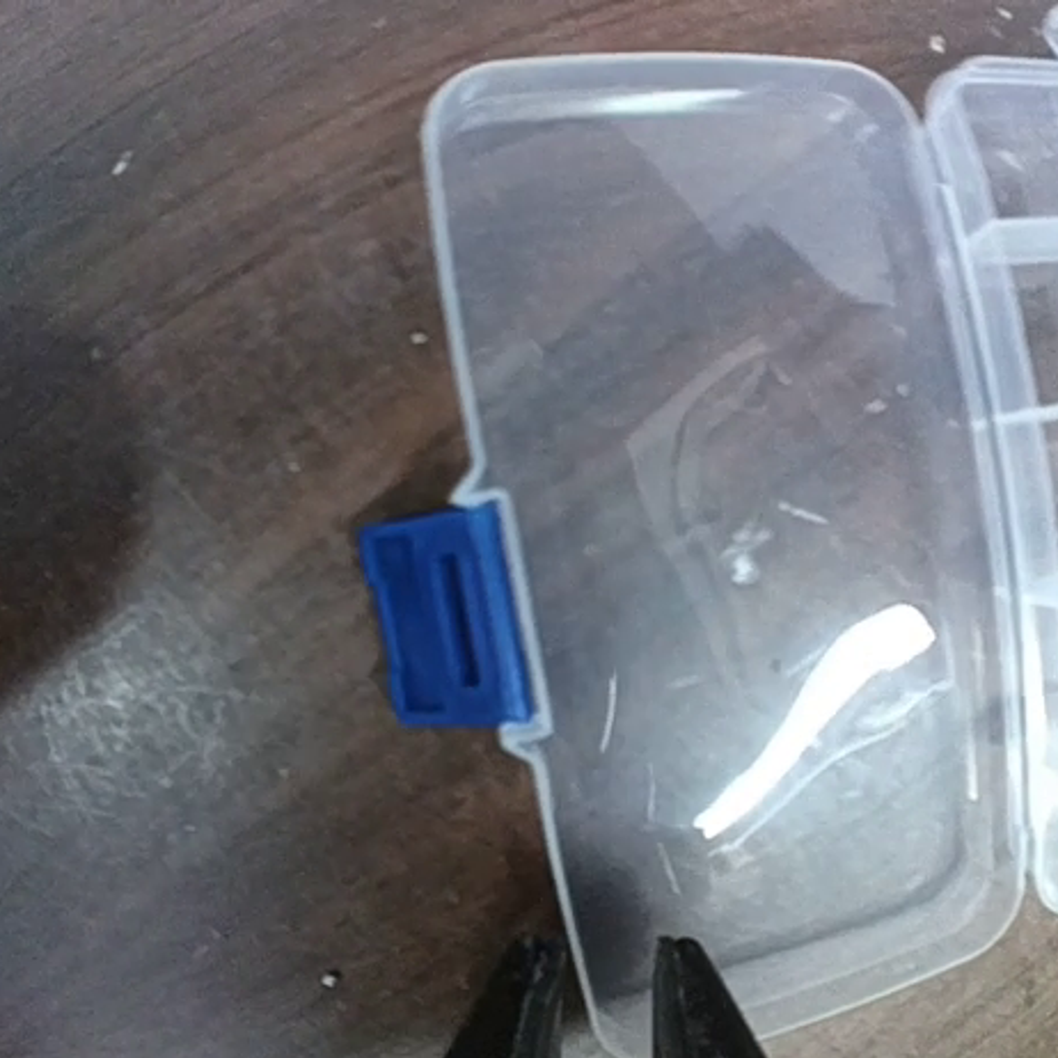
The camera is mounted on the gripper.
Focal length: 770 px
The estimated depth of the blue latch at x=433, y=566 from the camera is 9.0 cm.
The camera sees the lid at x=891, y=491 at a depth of 10.3 cm.
